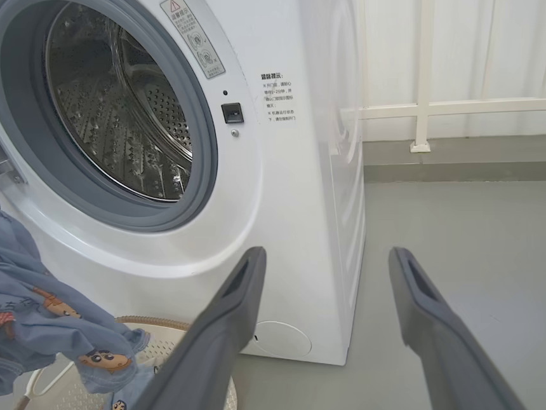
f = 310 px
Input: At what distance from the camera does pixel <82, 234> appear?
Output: The depth of pixel <82, 234> is 54.3 cm.
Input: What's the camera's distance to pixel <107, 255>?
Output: Along the camera's viewing axis, pixel <107, 255> is 54.5 cm out.
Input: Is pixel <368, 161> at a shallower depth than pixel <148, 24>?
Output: nope
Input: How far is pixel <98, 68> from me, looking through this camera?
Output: Pixel <98, 68> has a depth from the camera of 67.3 cm.
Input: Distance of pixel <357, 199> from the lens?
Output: The depth of pixel <357, 199> is 61.8 cm.
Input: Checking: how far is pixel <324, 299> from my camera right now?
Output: The range from the camera to pixel <324, 299> is 42.8 cm.
